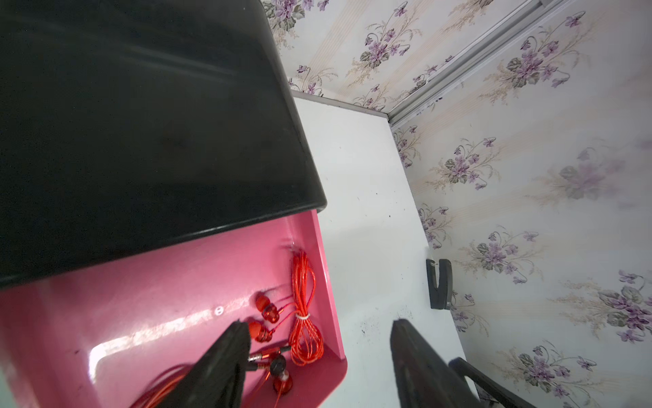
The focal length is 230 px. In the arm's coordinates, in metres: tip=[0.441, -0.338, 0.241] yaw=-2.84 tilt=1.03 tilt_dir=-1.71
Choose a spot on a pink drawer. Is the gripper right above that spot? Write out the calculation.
Pink drawer: at (98, 326)
Spot straight below the gripper: (274, 325)
Offset right in the image ~ -0.081 m
Offset up in the image ~ -0.001 m
Image right, in the arm's axes = (cos(yaw), sin(yaw)) = (cos(-2.84), sin(-2.84)) = (-0.955, -0.297)
Image up, in the arm's axes = (-sin(yaw), cos(yaw)) = (0.297, -0.955)
Move = offset right * image right + offset up * image up = -0.081 * (-0.955, -0.297) + (-0.001) * (0.297, -0.955) = (0.077, 0.025) m
Goal = tip + move = (0.441, -0.338) + (0.077, 0.025) = (0.518, -0.313) m
Distance to move = sqrt(0.077**2 + 0.025**2) = 0.081 m
Lined up (within 0.02 m)? 0.081 >= 0.02, so no
